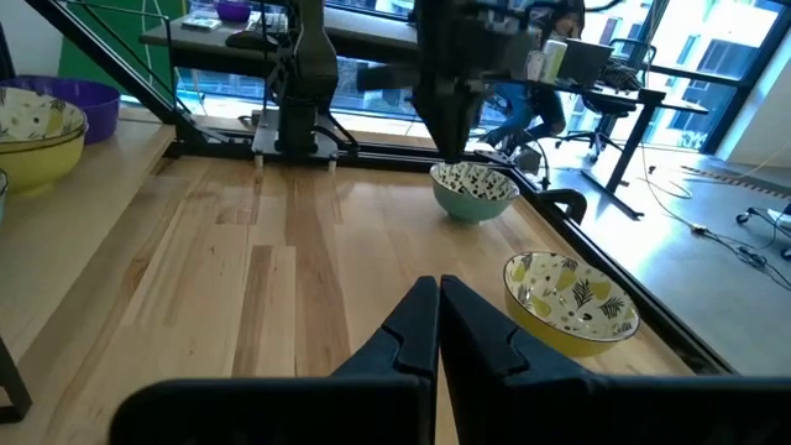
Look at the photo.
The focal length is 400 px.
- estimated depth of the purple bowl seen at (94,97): 47.5 cm
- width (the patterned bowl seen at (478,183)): 10.1 cm
